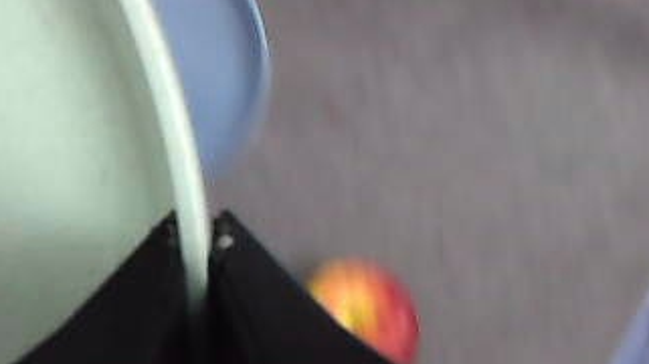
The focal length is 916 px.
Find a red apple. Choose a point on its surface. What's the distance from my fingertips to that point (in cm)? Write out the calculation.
Where the fingertips would meet: pixel (206, 278), depth ≈ 12.3 cm
Red apple: pixel (366, 310), depth ≈ 55.0 cm
Forward = object depth - fingertip depth = 55.0 - 12.3 = 42.7 cm
Right of the fingertips ≈ 9.9 cm
Down from the fingertips ≈ 12.2 cm
Distance = √(forward² + right² + down²) = √(42.7² + 9.9² + 12.2²) = 45.5 cm
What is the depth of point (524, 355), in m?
0.592
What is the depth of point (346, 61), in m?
0.745
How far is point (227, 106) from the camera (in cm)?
61.5
